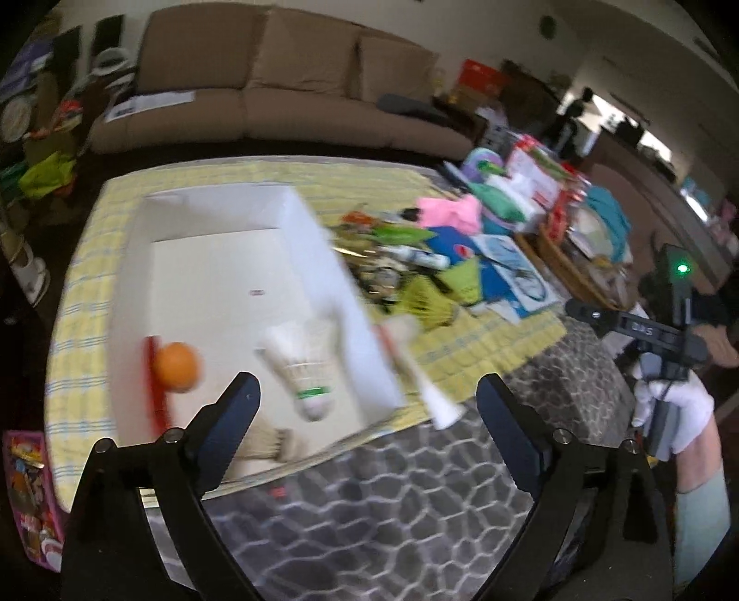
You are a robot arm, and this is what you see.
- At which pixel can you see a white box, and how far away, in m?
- (222, 287), 0.29 m
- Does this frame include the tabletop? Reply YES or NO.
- YES
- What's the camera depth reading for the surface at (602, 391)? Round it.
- 0.38 m
